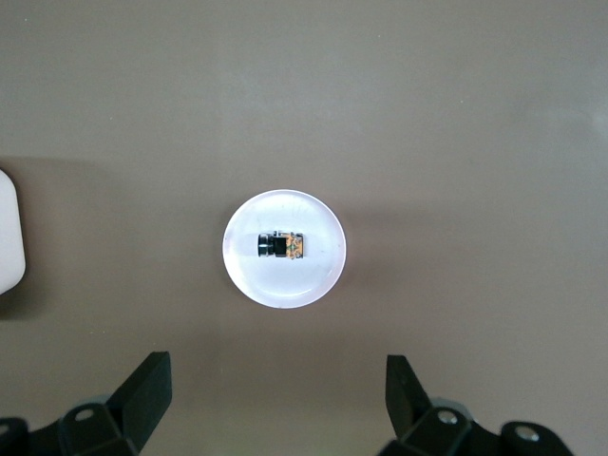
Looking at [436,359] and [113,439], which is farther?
[436,359]

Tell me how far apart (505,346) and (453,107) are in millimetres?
399

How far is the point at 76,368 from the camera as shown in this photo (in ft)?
2.02

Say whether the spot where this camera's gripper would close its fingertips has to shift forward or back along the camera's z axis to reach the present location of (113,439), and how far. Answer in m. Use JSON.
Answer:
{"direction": "back", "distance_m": 0.067}

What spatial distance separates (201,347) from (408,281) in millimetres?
354

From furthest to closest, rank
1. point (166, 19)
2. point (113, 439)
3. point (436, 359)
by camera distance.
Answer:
point (436, 359) → point (166, 19) → point (113, 439)

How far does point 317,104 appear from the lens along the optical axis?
52.9 centimetres

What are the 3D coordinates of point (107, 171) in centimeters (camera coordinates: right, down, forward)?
(-29.7, -8.7, 54.7)

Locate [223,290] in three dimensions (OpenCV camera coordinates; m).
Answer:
(-0.132, 0.097, 0.588)

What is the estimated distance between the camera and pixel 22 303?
589mm

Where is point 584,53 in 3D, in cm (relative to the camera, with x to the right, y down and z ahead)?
(39.4, -25.0, 51.7)

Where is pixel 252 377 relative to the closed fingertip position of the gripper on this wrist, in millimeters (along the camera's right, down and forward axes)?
(-81, 190, 456)

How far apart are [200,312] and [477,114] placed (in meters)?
0.52

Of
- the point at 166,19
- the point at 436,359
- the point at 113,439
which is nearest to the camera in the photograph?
the point at 113,439

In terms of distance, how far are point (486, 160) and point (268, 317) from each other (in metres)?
0.42

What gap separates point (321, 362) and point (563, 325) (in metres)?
0.41

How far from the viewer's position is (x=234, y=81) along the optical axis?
20.56 inches

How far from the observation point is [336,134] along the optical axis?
0.54 meters

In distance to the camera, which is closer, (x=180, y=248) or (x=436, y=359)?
(x=180, y=248)

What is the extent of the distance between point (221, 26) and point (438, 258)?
1.537 ft

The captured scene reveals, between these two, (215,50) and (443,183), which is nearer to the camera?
(215,50)

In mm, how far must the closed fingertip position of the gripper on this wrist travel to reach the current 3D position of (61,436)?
86

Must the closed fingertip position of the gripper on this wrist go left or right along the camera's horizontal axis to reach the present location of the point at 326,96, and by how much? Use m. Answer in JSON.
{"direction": "right", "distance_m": 0.039}

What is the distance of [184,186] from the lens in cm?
55.3

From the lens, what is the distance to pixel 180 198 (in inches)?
21.93

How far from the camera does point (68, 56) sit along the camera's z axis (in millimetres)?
514

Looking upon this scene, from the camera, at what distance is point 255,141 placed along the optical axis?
1.772 feet
